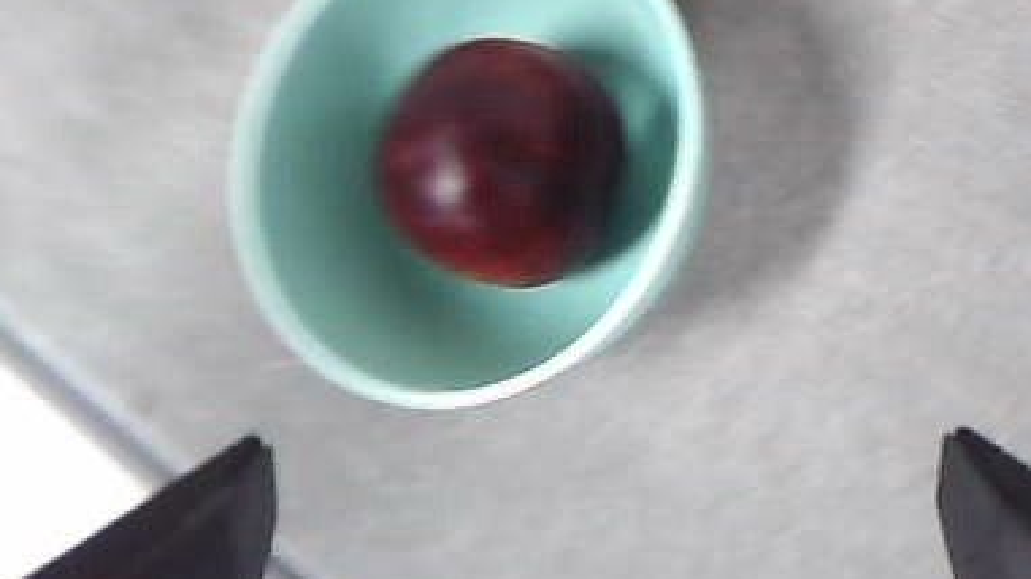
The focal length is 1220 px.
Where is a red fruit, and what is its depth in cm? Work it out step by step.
Location: (496, 163)
Edge pixels: (468, 274), (529, 43)
Size in the image = sqrt((529 - 468)^2 + (274 - 43)^2) = 239 px
Actual size ≈ 5.7 cm
Distance = focal length * actual size / size in the image = 1220 * 5.7 / 239 = 29.1 cm
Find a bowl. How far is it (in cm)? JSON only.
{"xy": [401, 331], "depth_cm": 30.7}
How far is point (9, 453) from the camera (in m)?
0.384
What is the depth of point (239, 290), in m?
0.366
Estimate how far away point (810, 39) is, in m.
0.316
